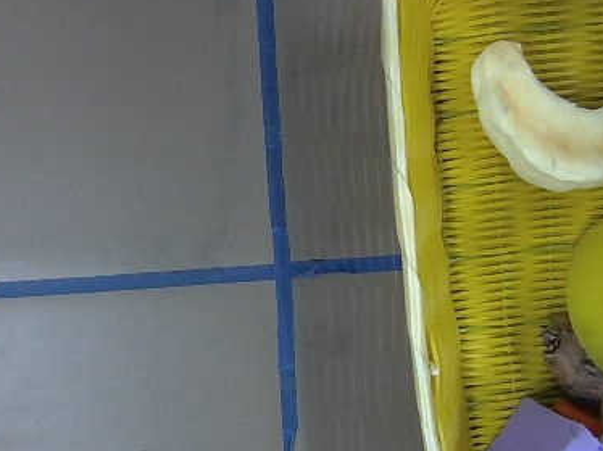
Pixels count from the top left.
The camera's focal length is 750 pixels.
(1) what depth is the spot at pixel column 328, row 388 at
[cm]
Solution: 46.4
(2) Compute the depth of the spot at pixel column 147, row 292 in camera coordinates. [cm]
Solution: 45.1
(3) Estimate how far from the lens the spot at pixel column 502, row 314 is. [cm]
Solution: 45.7
(4) So how far is the spot at pixel column 366, row 248 from the spot at pixel column 519, row 335? [cm]
Solution: 10.8
